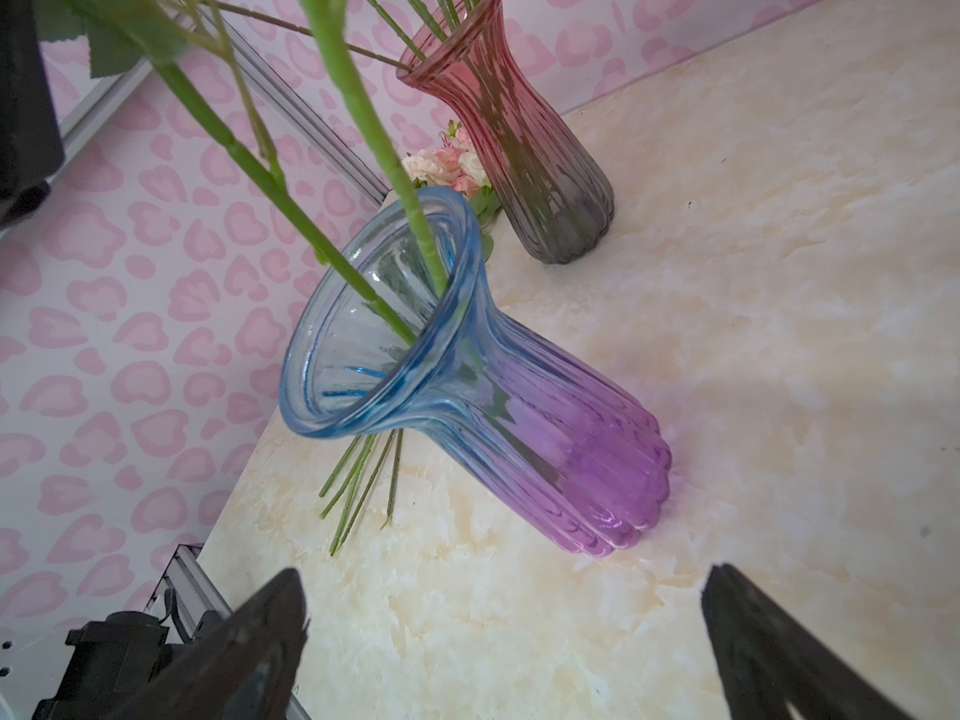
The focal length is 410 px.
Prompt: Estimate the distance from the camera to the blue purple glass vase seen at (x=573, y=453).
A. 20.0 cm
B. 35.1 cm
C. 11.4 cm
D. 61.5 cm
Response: A. 20.0 cm

